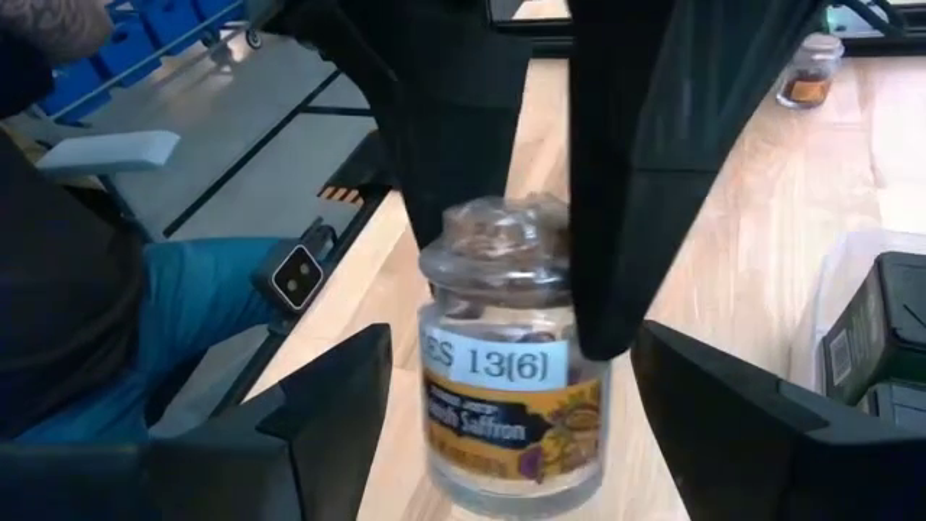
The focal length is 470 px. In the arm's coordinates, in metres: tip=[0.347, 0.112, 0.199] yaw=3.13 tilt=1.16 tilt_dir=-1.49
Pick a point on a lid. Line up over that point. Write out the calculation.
Lid: at (498, 230)
Going straight down, the gripper lands at: (509, 341)
Gap right in the image ≈ 0.003 m
Gap up in the image ≈ -0.002 m
Image right, in the arm's axes = (cos(yaw), sin(yaw)) = (cos(3.13), sin(3.13)) = (-1.000, 0.012)
Image up, in the arm's axes = (-sin(yaw), cos(yaw)) = (-0.012, -1.000)
Move = gap right × image right + gap up × image up = 0.003 × (-1.000, 0.012) + (-0.002) × (-0.012, -1.000) = (-0.003, 0.002) m
New position = tip + move = (0.347, 0.112) + (-0.003, 0.002) = (0.344, 0.114) m
Length of the move = √((-0.003)² + 0.002²) = 0.004 m
Lined up before moving (within 0.02 m)? 0.004 < 0.02, so yes
